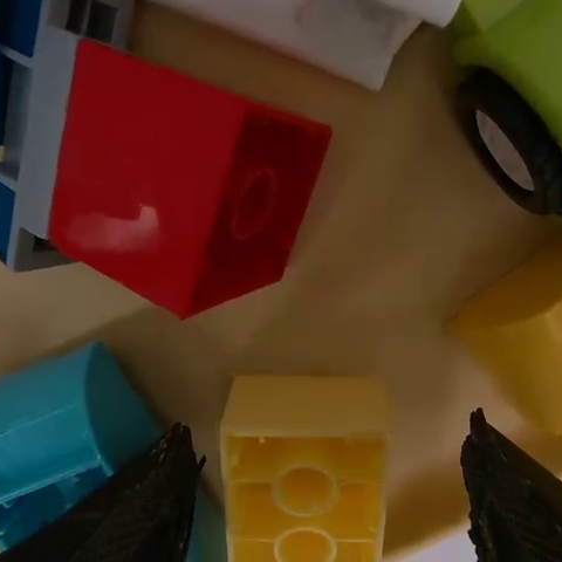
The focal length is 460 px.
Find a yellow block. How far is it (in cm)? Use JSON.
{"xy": [305, 467], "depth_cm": 9.0}
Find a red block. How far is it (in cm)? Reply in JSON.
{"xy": [157, 187], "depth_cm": 6.6}
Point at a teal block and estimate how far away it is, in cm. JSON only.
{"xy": [54, 434], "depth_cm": 8.7}
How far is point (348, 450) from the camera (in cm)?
8.9
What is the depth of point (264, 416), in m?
0.090
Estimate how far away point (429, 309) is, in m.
0.102
